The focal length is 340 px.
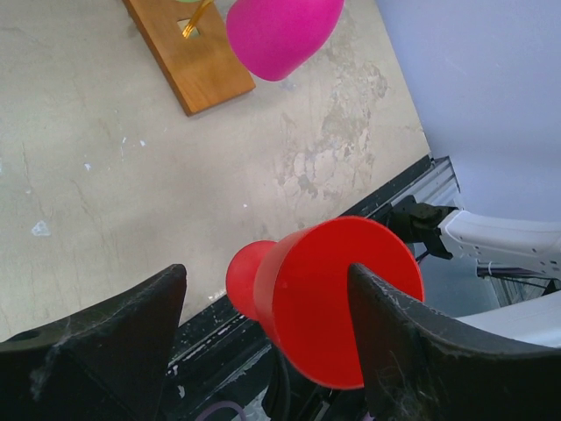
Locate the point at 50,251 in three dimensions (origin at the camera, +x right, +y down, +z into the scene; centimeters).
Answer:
(-25.5, 4.1, 36.7)

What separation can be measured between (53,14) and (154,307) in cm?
44.7

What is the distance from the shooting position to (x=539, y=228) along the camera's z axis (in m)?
0.421

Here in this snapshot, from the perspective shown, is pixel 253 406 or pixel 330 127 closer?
pixel 253 406

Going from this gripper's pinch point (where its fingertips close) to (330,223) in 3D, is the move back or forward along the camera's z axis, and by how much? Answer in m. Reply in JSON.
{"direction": "forward", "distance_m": 0.020}

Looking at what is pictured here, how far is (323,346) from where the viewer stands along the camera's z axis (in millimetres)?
169

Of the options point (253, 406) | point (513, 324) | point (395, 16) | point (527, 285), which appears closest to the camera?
point (513, 324)

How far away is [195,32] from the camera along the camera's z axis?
47.2 cm

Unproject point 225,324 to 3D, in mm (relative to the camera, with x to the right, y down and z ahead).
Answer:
(-83, 155, 475)

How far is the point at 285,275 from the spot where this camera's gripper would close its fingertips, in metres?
0.023

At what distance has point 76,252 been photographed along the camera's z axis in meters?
0.381

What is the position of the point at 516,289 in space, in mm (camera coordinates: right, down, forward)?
(683, 225, 993)

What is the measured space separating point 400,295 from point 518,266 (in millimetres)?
432

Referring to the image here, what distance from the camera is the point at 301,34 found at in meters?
0.280

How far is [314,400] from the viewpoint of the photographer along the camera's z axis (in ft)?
1.022

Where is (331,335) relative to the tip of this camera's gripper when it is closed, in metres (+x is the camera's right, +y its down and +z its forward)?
(0.032, 0.037, 0.026)

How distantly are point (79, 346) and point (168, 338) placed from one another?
5.8 cm

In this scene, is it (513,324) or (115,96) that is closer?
(513,324)

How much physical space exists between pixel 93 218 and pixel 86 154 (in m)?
0.076

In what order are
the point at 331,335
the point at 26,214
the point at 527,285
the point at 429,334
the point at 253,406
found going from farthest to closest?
1. the point at 527,285
2. the point at 253,406
3. the point at 26,214
4. the point at 331,335
5. the point at 429,334

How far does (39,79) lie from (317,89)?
0.423 m

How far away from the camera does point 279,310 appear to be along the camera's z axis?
0.532ft

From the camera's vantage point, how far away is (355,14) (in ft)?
2.345

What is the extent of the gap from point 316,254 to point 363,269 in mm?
48

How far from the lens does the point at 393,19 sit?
79.0cm

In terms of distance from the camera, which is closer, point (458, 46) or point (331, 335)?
point (331, 335)

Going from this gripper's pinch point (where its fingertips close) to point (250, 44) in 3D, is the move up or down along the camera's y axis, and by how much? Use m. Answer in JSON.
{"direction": "up", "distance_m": 0.176}
